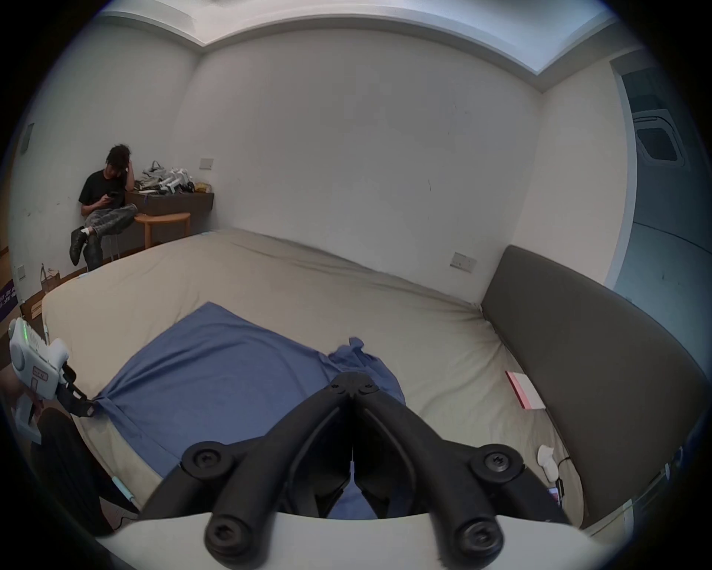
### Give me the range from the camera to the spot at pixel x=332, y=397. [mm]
~83 mm.

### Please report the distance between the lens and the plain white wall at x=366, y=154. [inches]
~46.2 in.

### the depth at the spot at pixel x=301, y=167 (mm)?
~1257 mm.

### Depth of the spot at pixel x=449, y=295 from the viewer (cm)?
~138.2 cm.

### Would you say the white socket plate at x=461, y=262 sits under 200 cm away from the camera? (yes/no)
Yes.

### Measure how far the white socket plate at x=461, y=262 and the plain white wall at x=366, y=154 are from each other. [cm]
~95.0 cm.

